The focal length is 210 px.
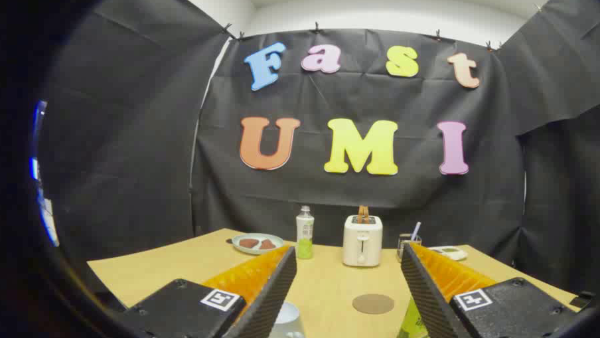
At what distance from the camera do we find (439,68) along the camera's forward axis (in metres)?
0.86

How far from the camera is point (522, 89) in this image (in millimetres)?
569

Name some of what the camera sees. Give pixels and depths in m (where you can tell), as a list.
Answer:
- plate (257,243): 0.772 m
- white toaster (362,241): 0.605 m
- white cup (285,324)
- straw (417,228): 0.688 m
- green bottle-like container (411,327)
- wooden table (148,273)

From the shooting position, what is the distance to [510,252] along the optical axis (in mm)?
579

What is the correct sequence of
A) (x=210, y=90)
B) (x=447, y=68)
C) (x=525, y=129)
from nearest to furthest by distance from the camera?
(x=525, y=129) < (x=447, y=68) < (x=210, y=90)

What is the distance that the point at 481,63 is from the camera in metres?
0.76

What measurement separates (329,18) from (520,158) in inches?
68.10

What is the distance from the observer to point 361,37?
3.267ft

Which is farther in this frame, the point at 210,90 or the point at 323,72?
the point at 210,90

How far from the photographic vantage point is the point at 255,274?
10.8 cm

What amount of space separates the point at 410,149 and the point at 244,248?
32.94 inches

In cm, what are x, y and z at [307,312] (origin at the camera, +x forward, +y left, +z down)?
(35.5, 1.0, 34.9)

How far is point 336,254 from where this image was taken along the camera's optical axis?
73.2 centimetres

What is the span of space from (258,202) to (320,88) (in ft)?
2.34

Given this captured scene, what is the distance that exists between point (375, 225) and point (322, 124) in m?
0.60

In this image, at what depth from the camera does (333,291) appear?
454 mm

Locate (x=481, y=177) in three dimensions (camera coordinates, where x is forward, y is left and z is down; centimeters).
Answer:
(73.2, -83.4, 5.9)
